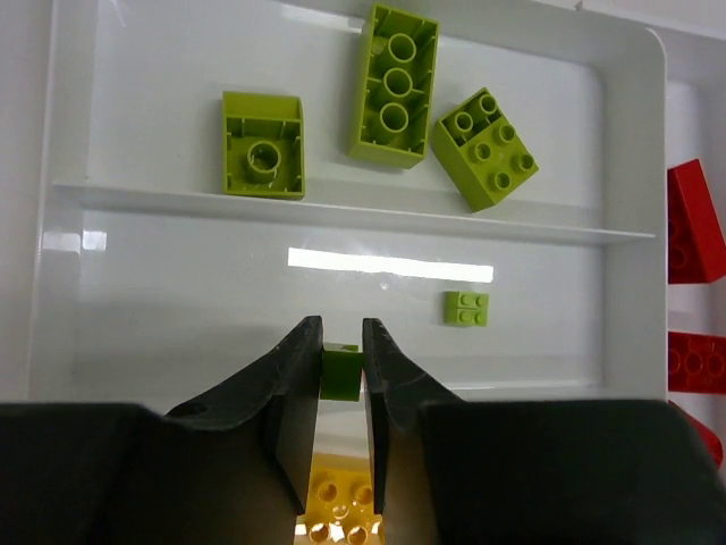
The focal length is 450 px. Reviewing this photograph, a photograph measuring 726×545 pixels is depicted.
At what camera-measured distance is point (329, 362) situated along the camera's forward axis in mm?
130

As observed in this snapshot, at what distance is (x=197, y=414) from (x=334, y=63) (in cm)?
18.3

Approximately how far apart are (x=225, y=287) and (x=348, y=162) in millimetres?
80

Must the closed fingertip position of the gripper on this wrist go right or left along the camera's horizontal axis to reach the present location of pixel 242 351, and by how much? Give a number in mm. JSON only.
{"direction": "left", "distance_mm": 47}

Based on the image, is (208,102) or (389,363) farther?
(208,102)

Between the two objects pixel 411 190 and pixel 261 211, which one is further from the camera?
pixel 411 190

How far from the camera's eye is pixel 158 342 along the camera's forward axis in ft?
0.598

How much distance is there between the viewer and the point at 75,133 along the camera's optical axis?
0.164 m

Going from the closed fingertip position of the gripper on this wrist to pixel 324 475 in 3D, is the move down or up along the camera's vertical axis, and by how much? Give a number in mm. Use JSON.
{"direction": "down", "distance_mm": 63}

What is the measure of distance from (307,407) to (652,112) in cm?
22.4

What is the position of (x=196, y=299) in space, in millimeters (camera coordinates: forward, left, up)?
(187, 71, -9)

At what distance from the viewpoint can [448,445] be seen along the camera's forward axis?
1.35 inches

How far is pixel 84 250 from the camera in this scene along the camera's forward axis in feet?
0.576

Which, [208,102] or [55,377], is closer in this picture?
[55,377]

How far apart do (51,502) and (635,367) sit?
252 mm

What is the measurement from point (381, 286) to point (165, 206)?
0.099 metres

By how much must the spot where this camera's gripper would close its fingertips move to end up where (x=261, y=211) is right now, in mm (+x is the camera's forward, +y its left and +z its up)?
(34, 37, 44)

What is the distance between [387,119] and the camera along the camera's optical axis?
0.199 metres

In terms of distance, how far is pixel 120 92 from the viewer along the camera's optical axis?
0.181m

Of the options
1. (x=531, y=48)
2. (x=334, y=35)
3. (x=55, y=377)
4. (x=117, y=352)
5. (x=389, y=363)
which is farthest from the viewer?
(x=531, y=48)

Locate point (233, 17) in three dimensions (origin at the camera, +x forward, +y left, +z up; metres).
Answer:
(0.195, 0.059, 0.116)

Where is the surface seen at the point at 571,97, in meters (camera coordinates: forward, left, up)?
(0.243, -0.114, 0.101)

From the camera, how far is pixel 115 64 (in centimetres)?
18.1

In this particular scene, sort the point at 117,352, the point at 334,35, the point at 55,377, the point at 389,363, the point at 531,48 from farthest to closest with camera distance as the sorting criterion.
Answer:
the point at 531,48
the point at 334,35
the point at 117,352
the point at 55,377
the point at 389,363

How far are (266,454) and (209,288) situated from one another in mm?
133

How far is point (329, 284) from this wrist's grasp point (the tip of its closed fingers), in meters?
0.056

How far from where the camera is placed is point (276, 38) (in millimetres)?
200
